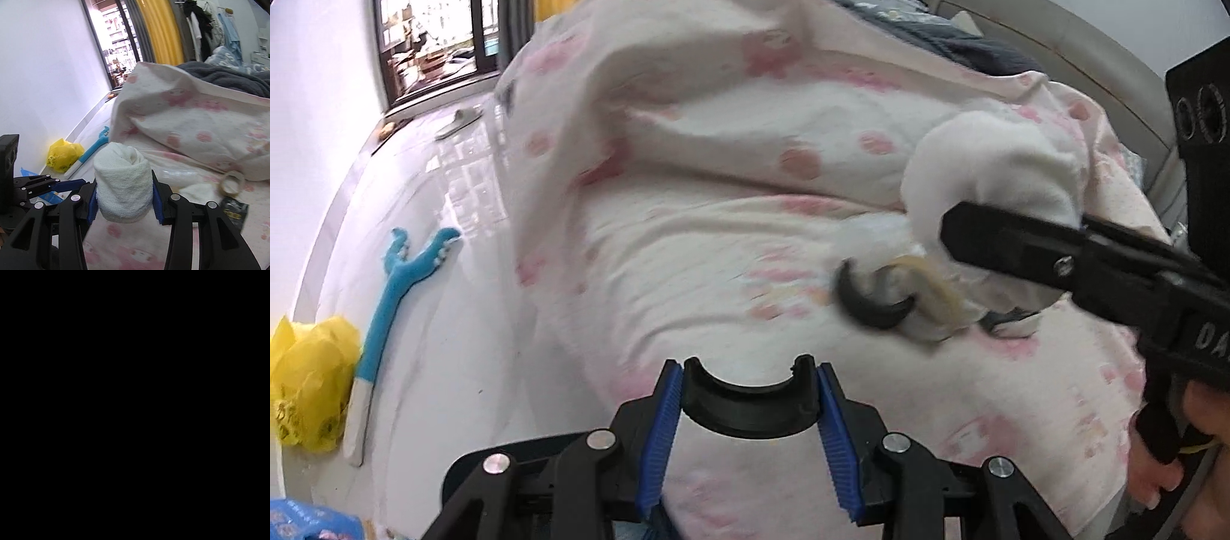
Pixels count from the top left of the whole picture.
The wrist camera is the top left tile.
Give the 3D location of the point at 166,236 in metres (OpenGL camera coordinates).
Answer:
(0.047, -0.137, -0.129)

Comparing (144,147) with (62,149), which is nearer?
(144,147)

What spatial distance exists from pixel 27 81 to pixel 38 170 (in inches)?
30.25

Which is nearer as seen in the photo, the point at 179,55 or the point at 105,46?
the point at 179,55

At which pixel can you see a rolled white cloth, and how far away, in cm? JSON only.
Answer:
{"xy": [123, 182], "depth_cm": 7.6}

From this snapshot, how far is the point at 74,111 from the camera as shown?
1.326 m

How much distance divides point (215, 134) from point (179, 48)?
1777 millimetres

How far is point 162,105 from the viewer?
28.4 centimetres

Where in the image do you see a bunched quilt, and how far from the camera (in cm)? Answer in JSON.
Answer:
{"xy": [198, 116], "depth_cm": 22.4}

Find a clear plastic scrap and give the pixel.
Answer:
[179,174]

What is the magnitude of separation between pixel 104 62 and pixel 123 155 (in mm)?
2365

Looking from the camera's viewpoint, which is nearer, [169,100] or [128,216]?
[128,216]

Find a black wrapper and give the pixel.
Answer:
[235, 212]

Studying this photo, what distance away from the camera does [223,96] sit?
0.191 m

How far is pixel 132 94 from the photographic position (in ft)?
0.938

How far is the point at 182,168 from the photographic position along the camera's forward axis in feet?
0.732

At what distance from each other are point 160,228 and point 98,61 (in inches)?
89.52

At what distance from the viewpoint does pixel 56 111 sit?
3.515 ft

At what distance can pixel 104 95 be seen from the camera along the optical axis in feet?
6.674

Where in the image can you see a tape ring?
(230, 182)

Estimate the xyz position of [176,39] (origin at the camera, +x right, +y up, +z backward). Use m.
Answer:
(0.603, 1.304, -1.323)

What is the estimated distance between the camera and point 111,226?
0.158 m
